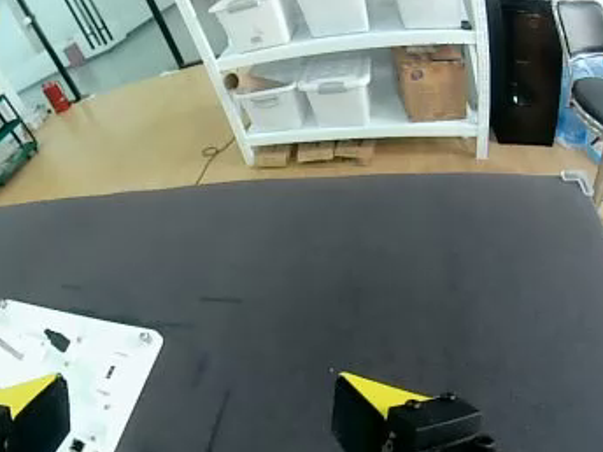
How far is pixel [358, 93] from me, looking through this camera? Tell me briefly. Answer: It's 137.8 cm away.
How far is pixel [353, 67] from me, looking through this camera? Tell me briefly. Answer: It's 142.6 cm away.
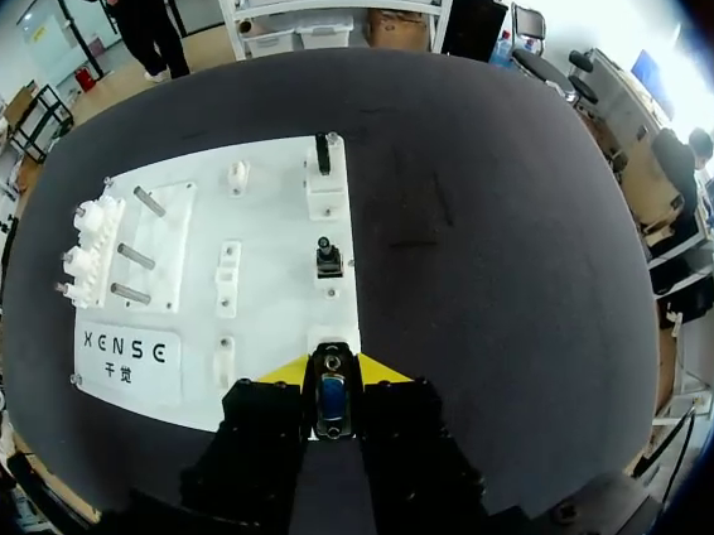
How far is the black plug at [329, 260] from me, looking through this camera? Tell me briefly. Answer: It's 16.6 cm away.
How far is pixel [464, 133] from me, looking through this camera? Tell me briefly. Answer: It's 25.2 cm away.
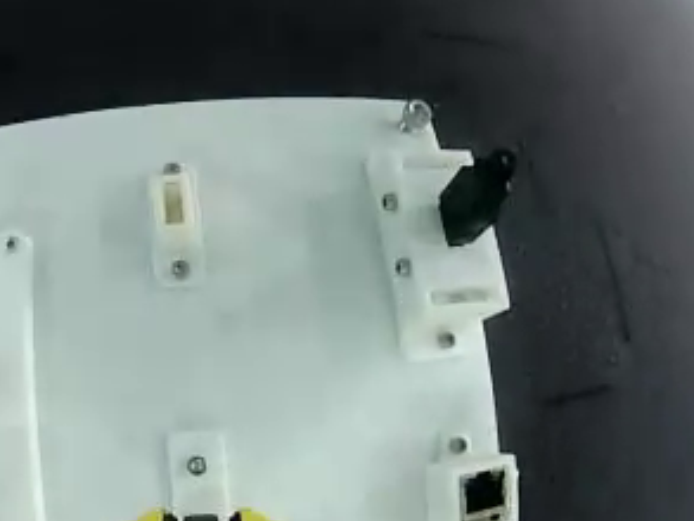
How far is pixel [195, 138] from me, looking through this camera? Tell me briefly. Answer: It's 15.5 cm away.
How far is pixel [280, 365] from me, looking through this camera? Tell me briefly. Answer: It's 13.8 cm away.
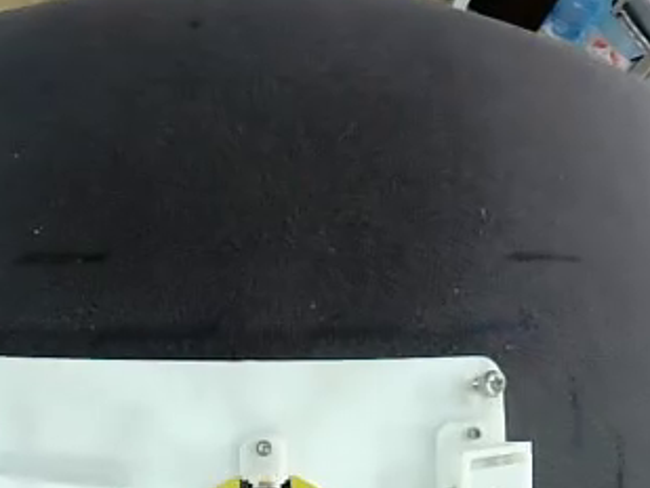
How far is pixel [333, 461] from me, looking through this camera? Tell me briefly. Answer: It's 13.7 cm away.
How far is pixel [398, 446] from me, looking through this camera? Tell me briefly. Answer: It's 14.2 cm away.
